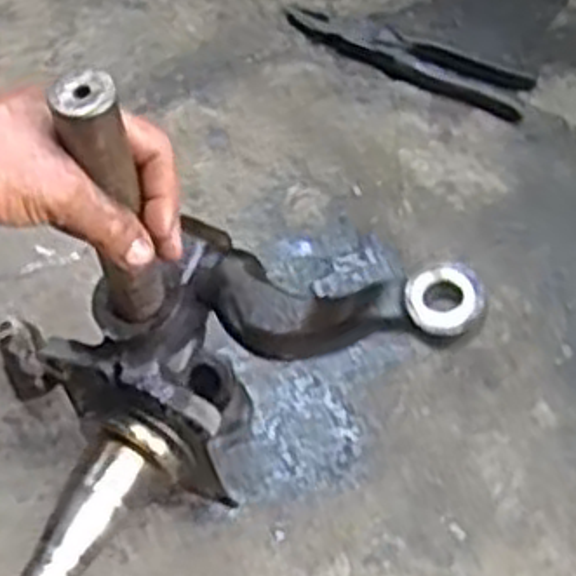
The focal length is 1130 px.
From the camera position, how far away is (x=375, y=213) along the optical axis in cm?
89.4

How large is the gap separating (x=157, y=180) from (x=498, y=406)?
0.378 metres

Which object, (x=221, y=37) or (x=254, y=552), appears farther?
(x=221, y=37)

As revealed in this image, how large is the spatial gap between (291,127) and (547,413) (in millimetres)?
301

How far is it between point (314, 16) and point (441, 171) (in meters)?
0.189

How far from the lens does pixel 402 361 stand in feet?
2.738

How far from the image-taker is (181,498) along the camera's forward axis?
0.763 m

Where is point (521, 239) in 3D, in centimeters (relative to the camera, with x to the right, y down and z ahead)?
(18.3, -3.9, 89.7)

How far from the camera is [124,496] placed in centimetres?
66.3

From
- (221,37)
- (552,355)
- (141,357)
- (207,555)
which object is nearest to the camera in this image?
(141,357)

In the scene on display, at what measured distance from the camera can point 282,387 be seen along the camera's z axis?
811 millimetres

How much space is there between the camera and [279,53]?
958 millimetres

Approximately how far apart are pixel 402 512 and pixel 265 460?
0.324ft

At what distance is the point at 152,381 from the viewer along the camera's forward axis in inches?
24.76

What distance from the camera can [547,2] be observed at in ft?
3.341

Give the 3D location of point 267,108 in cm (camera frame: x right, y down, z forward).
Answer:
(-1.7, -14.9, 93.0)

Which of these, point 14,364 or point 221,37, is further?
point 221,37

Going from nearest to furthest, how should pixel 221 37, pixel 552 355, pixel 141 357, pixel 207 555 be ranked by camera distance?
pixel 141 357 → pixel 207 555 → pixel 552 355 → pixel 221 37

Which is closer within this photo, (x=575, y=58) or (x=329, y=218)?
(x=329, y=218)

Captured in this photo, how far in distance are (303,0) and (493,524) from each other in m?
0.480

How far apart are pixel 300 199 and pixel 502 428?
0.767ft

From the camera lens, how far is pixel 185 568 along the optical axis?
0.745 metres

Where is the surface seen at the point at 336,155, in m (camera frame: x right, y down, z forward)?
(0.039, -0.107, 0.912)
